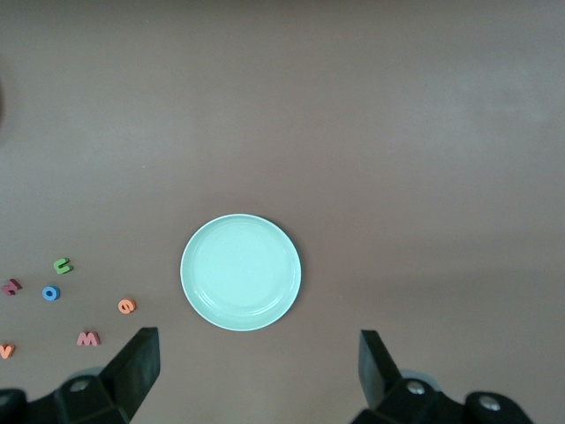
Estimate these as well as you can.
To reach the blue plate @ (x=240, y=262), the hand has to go left.
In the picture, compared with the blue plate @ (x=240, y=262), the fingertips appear lower.
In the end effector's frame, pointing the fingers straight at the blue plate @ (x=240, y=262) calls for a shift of 6.0 cm to the left and 7.2 cm down.
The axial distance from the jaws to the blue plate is 41.0 cm.
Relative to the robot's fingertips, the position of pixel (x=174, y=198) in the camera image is higher.
